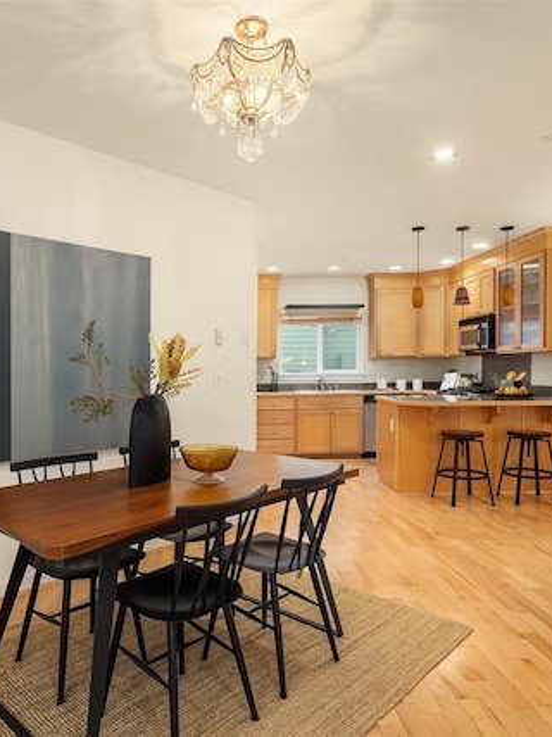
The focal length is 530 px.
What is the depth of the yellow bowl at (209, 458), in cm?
209.4
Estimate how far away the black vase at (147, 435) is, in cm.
207.6
